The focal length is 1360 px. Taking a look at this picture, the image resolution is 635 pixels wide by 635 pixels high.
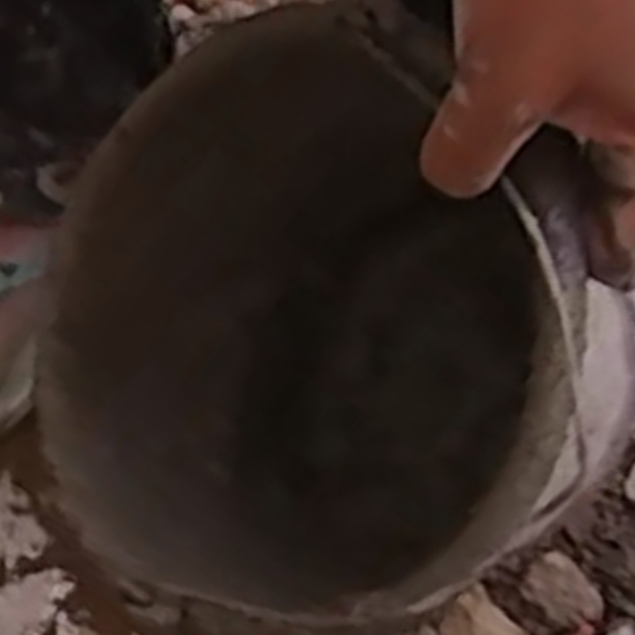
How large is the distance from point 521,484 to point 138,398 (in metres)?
0.213

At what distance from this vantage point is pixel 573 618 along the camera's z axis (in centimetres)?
74.0

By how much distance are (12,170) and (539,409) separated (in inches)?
16.50

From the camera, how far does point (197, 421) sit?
0.593 m

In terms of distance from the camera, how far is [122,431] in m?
0.570

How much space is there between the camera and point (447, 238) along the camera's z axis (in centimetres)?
63.2

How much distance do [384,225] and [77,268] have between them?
0.471 ft

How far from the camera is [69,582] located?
2.361 feet

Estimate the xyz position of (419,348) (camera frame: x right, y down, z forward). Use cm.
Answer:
(4.6, 1.5, 62.0)

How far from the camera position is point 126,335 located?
57.5cm

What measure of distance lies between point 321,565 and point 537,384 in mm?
202

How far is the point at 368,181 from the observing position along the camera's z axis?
24.02 inches

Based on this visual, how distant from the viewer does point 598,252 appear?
42.4cm

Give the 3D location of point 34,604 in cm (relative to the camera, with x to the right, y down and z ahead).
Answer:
(-15.2, 15.4, 71.3)

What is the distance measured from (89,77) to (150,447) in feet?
0.748

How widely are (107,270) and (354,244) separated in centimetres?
11.8

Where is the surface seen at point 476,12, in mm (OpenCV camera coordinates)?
(45, -86, 395)

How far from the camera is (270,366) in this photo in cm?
61.3
